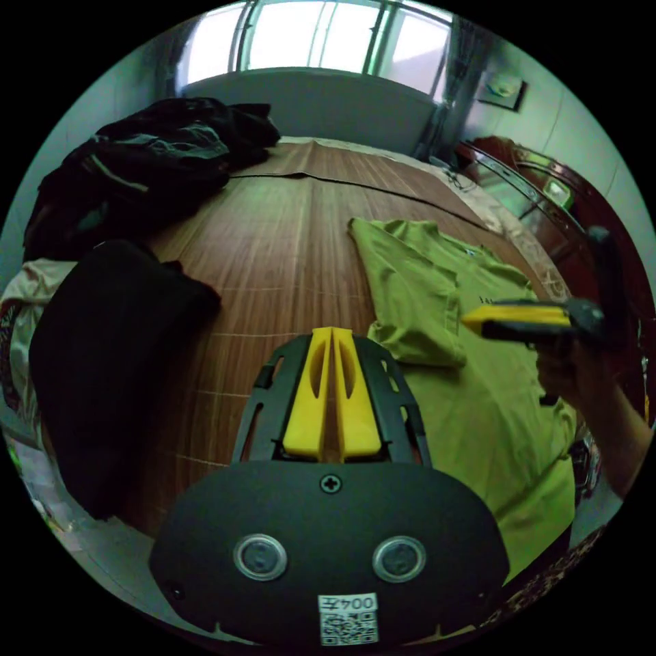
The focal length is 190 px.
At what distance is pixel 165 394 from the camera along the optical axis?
0.198m

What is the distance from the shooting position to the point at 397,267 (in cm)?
37.1

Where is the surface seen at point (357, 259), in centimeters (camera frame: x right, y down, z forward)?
(5.7, -15.2, 37.3)

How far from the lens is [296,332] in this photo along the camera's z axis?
0.272 meters

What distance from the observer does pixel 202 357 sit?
9.20 inches

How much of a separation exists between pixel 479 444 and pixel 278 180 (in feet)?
2.818

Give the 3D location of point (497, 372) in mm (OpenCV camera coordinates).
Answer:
(334, 76, 293)

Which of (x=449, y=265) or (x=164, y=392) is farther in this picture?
(x=449, y=265)

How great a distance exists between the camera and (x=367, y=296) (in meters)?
0.330

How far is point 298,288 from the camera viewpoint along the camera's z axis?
311 millimetres

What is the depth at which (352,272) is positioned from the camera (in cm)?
35.0

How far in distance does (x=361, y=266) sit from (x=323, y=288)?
101 millimetres

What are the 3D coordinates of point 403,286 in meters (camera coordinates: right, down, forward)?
(0.128, -0.083, 0.317)

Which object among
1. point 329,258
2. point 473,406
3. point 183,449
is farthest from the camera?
point 329,258

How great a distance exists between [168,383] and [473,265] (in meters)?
0.739

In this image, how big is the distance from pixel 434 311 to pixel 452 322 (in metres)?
0.044

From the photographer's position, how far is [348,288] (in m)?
0.330

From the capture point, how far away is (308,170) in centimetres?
58.9

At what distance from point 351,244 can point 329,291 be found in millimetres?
149

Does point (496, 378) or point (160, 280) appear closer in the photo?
point (160, 280)

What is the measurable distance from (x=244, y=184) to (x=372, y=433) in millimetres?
743

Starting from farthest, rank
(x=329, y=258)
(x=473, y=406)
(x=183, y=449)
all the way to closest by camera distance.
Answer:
1. (x=329, y=258)
2. (x=473, y=406)
3. (x=183, y=449)

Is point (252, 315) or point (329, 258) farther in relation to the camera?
point (329, 258)
